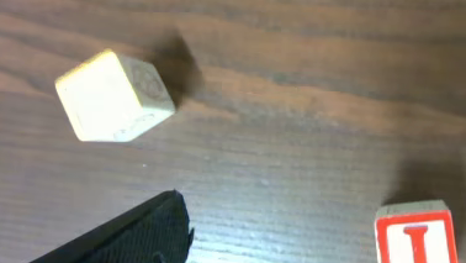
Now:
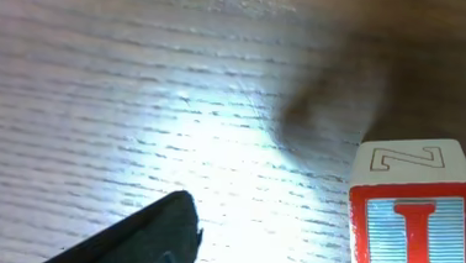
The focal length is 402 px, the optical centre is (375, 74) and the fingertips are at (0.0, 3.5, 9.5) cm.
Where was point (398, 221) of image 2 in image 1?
[406, 240]
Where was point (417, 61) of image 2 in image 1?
[412, 150]
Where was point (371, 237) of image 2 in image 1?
[390, 252]
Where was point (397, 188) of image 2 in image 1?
[404, 218]
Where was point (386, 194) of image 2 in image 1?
[398, 222]
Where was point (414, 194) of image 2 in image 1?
[414, 221]
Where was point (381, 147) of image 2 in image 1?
[393, 206]
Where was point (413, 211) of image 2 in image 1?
[415, 233]
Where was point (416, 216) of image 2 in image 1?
[417, 236]
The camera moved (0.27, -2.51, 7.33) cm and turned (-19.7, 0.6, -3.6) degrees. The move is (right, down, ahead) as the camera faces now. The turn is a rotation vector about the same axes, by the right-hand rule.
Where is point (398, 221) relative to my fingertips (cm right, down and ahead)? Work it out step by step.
Same point in image 1: (406, 240)
Lens distortion: small
Corrected for the turn = (406, 240) rotated by (19.7, -0.6, 3.6) degrees = (394, 95)
Disparity in y = 95 − 221 = -126 px
Pixels from centre = 95 − 74 = 21 px
Depth = (focal length × move down − pixels from centre × move ahead) / disparity = (402 × (-2.51) − 21 × 7.33) / (-126) = (-1009.02 − 153.93) / (-126) = -1162.95 / (-126) = 9.2 cm
Right of the camera = (x − centre x) × depth / focal length = (398 − 375) × 9.2 / 402 = 0.5 cm
Down from the camera = (y − centre y) × depth / focal length = (221 − 74) × 9.2 / 402 = 3.4 cm
From the fingertips = (right, down, depth) − fingertips = (0.5, 3.4, 9.2) − (0.0, 3.5, 9.5) = (0.5, -0.1, -0.3) cm
Between the fingers? yes
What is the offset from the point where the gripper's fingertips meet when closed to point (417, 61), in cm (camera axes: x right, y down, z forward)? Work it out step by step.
Same point in image 1: (412, 150)
Lens distortion: small
Corrected for the turn = (412, 150) rotated by (19.7, -0.6, 3.6) degrees = (407, 12)
Disparity in y = 12 − 61 = -49 px
Pixels from centre = 12 − 74 = -62 px
Depth = (focal length × move down − pixels from centre × move ahead) / disparity = (402 × (-2.51) − (-62) × 7.33) / (-49) = (-1009.02 − (-454.46)) / (-49) = -554.56 / (-49) = 11.3 cm
Right of the camera = (x − centre x) × depth / focal length = (417 − 375) × 11.3 / 402 = 1.2 cm
Down from the camera = (y − centre y) × depth / focal length = (61 − 74) × 11.3 / 402 = -0.4 cm
From the fingertips = (right, down, depth) − fingertips = (1.2, -0.4, 11.3) − (0.0, 3.5, 9.5) = (1.2, -3.9, 1.8) cm
Between the fingers? no
